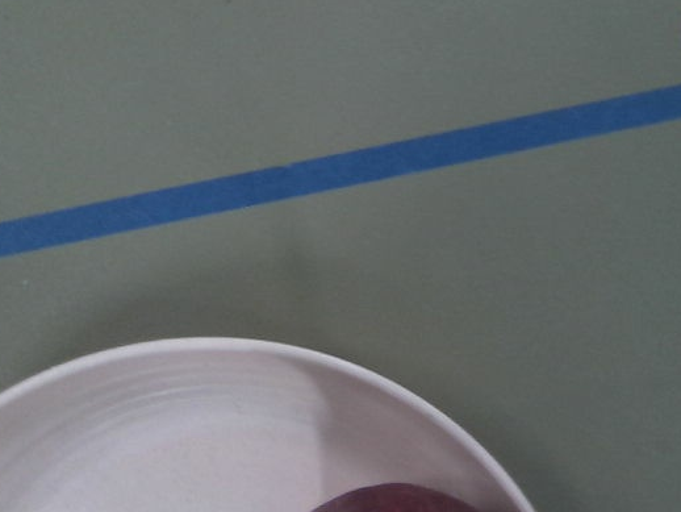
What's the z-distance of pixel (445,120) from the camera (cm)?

17.8 centimetres

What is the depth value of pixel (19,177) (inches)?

7.0 inches

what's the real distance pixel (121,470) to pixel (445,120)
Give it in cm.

13.6 centimetres

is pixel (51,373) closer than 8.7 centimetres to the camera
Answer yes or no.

No

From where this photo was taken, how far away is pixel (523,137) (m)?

0.178 metres

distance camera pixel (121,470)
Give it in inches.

6.8 inches

